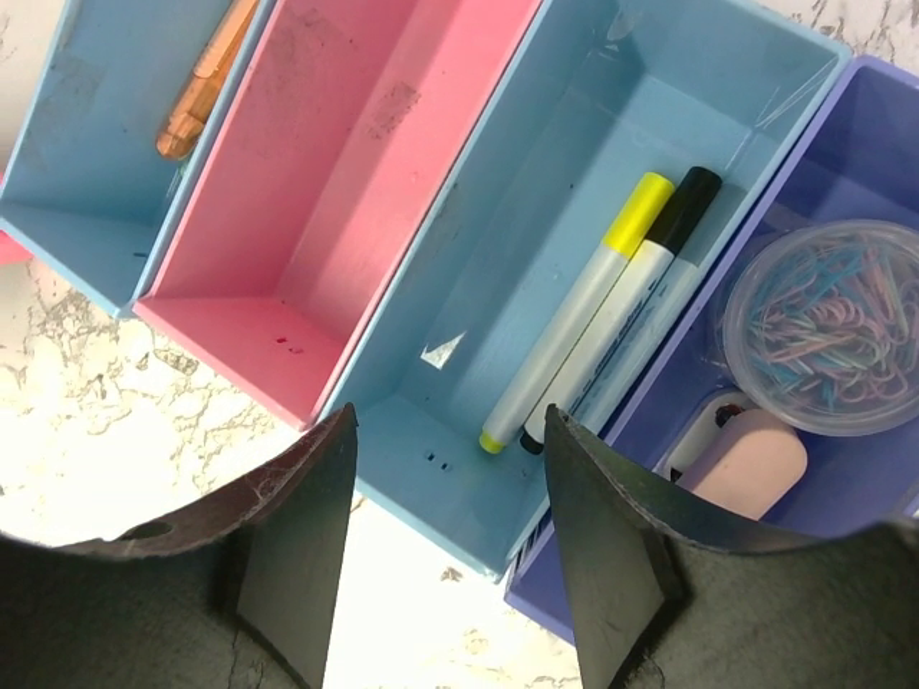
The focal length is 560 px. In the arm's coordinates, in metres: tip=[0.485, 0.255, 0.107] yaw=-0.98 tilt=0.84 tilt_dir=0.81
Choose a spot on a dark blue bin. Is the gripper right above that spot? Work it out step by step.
Dark blue bin: pixel (850, 168)
Spot straight below the gripper: (500, 384)
Gap right in the picture ≈ 0.119 m
Gap up in the picture ≈ 0.077 m
Picture right, in the arm's axes = (cos(yaw), sin(yaw)) = (cos(-0.98), sin(-0.98)) = (0.557, -0.830)
Picture up, in the arm's axes = (-sin(yaw), cos(yaw)) = (0.830, 0.557)
Move = gap right × picture right + gap up × picture up = 0.119 × (0.557, -0.830) + 0.077 × (0.830, 0.557) = (0.130, -0.056) m
New position = tip + move = (0.485, 0.255) + (0.130, -0.056) = (0.615, 0.199) m
Distance to move = √(0.130² + (-0.056)²) = 0.142 m
Lined up (within 0.02 m)? 0.142 ≥ 0.02, so no
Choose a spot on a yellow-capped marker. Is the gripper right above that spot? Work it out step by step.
Yellow-capped marker: pixel (623, 237)
Spot straight below the gripper: (500, 384)
Gap right in the picture ≈ 0.047 m
Gap up in the picture ≈ 0.056 m
Picture right, in the arm's axes = (cos(yaw), sin(yaw)) = (cos(-0.98), sin(-0.98)) = (0.557, -0.830)
Picture up, in the arm's axes = (-sin(yaw), cos(yaw)) = (0.830, 0.557)
Move = gap right × picture right + gap up × picture up = 0.047 × (0.557, -0.830) + 0.056 × (0.830, 0.557) = (0.073, -0.008) m
New position = tip + move = (0.485, 0.255) + (0.073, -0.008) = (0.558, 0.247) m
Distance to move = √(0.073² + (-0.008)²) = 0.073 m
Lined up (within 0.02 m)? 0.073 ≥ 0.02, so no
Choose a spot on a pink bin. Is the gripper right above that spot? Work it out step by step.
Pink bin: pixel (362, 96)
Spot straight below the gripper: (500, 384)
Gap right in the picture ≈ -0.056 m
Gap up in the picture ≈ 0.118 m
Picture right, in the arm's axes = (cos(yaw), sin(yaw)) = (cos(-0.98), sin(-0.98)) = (0.557, -0.830)
Picture up, in the arm's axes = (-sin(yaw), cos(yaw)) = (0.830, 0.557)
Move = gap right × picture right + gap up × picture up = -0.056 × (0.557, -0.830) + 0.118 × (0.830, 0.557) = (0.067, 0.112) m
New position = tip + move = (0.485, 0.255) + (0.067, 0.112) = (0.552, 0.367) m
Distance to move = √(0.067² + 0.112²) = 0.131 m
Lined up (within 0.02 m)? 0.131 ≥ 0.02, so no
